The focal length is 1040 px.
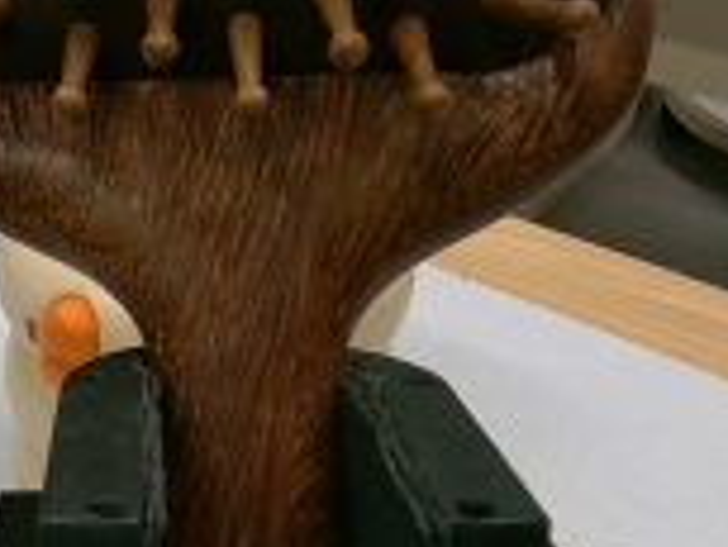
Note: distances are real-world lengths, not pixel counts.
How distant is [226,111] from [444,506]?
38mm

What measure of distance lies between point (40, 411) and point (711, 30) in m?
1.32

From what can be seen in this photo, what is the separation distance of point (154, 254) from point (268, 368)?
0.01 m

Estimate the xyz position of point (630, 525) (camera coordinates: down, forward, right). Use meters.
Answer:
(0.074, 0.316, 0.076)

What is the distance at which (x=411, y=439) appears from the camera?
7.7 cm

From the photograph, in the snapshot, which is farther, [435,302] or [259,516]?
[435,302]

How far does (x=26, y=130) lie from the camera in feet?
0.28

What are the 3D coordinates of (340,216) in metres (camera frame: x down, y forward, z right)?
(-0.005, 0.087, -0.002)

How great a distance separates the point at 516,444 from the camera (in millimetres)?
342

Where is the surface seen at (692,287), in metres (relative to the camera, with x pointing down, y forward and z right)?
(0.008, 0.477, 0.135)

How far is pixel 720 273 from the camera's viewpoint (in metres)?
1.71

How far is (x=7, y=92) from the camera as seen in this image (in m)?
0.09

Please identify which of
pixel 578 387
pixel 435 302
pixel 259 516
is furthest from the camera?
pixel 435 302

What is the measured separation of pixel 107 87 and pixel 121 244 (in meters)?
0.01

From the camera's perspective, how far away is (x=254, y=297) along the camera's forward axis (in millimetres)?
85

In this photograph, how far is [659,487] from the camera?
33.3cm

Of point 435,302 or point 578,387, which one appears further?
point 435,302

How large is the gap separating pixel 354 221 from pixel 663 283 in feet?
1.34

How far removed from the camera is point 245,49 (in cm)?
8.3

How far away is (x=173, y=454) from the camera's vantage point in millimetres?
83

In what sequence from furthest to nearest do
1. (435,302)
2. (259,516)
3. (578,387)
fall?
(435,302), (578,387), (259,516)
